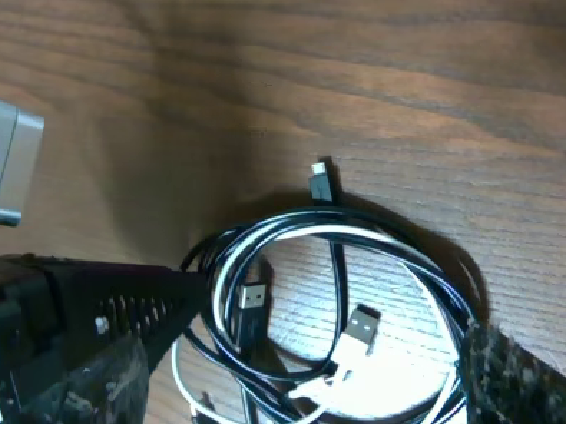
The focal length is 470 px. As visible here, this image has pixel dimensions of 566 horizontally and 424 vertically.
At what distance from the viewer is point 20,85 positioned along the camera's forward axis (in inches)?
12.45

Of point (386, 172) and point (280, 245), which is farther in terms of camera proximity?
point (280, 245)

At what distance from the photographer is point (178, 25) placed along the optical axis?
0.830 feet

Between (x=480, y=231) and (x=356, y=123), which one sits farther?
(x=356, y=123)

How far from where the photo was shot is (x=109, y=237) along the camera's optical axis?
0.950 ft

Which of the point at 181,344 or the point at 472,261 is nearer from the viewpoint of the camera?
the point at 472,261

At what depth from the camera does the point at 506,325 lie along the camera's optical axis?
0.623 feet

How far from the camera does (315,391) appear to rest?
0.753ft

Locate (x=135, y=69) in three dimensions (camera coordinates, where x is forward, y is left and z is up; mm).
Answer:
(269, 85, 82)

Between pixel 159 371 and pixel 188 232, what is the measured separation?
0.09 m

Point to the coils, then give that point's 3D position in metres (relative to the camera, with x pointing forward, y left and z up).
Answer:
(340, 314), at (0.219, -0.027, -0.048)

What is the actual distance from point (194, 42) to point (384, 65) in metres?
0.11

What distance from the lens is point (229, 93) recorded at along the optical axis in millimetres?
242

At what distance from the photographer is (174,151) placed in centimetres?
26.1

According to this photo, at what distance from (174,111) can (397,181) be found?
13.0 centimetres

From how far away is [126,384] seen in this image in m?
0.08

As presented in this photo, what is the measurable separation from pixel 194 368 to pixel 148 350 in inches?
3.03

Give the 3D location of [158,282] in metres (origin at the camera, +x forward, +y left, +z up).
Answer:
(0.200, 0.053, -0.030)
